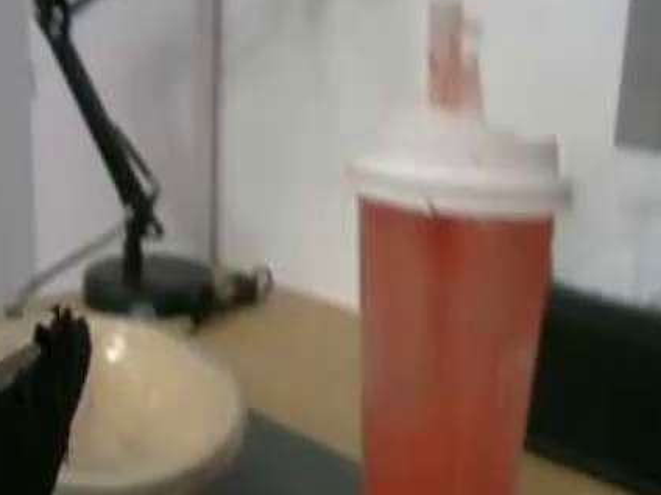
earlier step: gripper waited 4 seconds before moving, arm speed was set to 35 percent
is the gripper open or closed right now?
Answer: can't tell for sure, since only a dark piece at the left edge is in view.
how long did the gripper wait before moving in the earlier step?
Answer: it waited 4 seconds.
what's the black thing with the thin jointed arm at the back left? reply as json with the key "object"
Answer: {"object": "desk lamp"}
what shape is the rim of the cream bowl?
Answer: the rim of the bowl is round.
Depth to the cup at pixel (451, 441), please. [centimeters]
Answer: 28 cm
